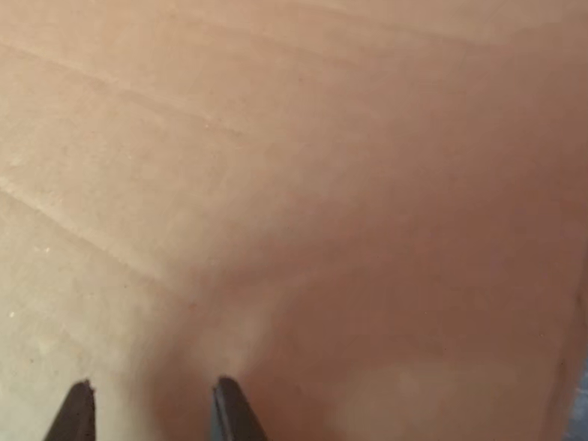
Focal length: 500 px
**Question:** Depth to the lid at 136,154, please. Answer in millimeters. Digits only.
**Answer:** 122

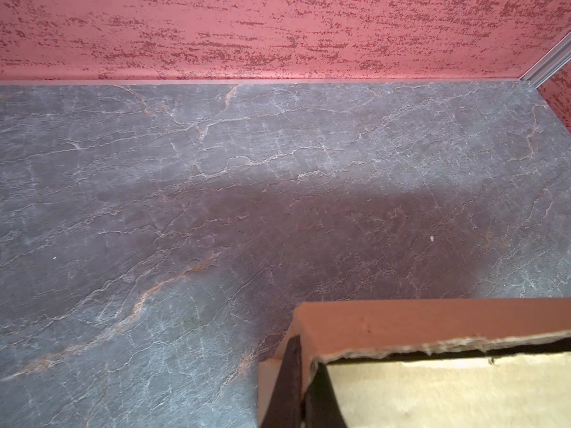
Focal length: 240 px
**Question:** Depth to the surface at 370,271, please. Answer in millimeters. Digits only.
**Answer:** 287

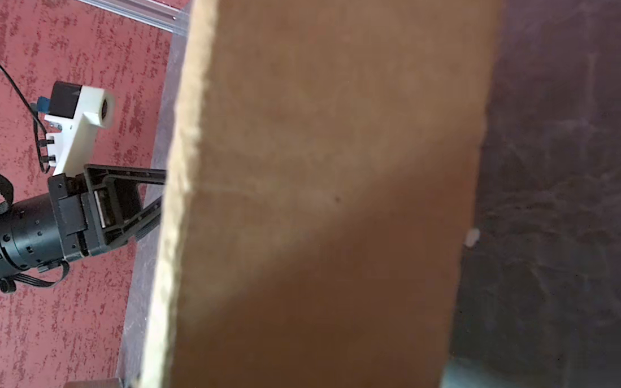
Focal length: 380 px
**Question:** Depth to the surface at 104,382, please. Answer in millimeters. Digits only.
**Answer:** 630

